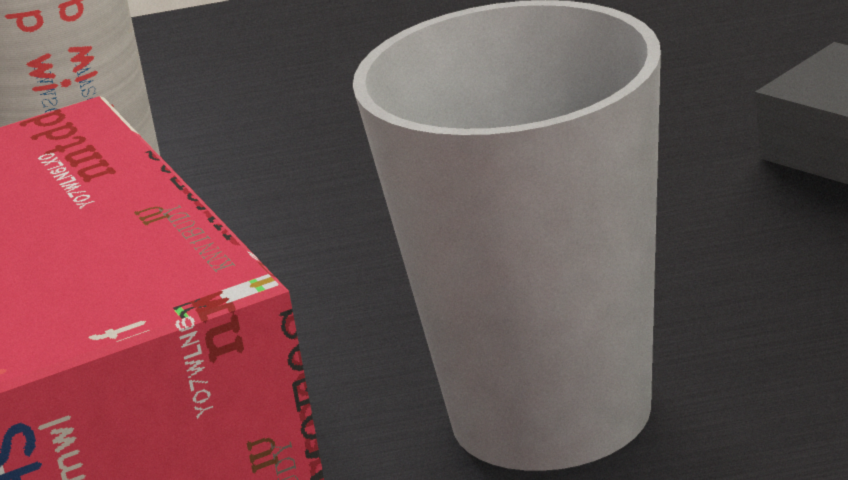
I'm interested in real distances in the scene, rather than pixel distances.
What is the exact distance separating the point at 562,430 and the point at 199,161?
225mm

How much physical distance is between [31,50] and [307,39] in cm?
17.6

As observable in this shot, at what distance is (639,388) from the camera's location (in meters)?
0.589

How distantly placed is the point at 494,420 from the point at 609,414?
0.028m

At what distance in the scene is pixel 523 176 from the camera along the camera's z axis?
0.537 metres

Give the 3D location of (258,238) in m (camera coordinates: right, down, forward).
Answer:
(-0.050, 0.000, 0.714)

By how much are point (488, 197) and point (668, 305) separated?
12.2 centimetres

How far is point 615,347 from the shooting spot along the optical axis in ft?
1.882

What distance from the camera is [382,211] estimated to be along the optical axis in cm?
71.9

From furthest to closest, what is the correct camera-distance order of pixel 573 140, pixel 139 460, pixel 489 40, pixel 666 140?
pixel 666 140 > pixel 489 40 > pixel 573 140 > pixel 139 460

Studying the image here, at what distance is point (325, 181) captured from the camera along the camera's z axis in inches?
29.19

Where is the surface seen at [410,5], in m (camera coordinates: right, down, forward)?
(-0.005, -0.084, 0.854)

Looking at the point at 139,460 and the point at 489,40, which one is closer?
the point at 139,460

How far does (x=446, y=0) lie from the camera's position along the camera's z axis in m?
0.854

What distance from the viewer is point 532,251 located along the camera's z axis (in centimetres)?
54.9

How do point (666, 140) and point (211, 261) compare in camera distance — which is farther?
point (666, 140)

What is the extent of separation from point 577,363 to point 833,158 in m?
0.158

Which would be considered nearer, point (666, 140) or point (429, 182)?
point (429, 182)

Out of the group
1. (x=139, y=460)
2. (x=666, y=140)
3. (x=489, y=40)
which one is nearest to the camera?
(x=139, y=460)

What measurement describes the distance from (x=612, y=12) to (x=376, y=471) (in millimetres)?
129

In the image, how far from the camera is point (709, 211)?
27.22 inches

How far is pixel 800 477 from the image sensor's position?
571 millimetres

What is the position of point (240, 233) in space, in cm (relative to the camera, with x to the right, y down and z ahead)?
(-5.5, -0.2, 71.9)
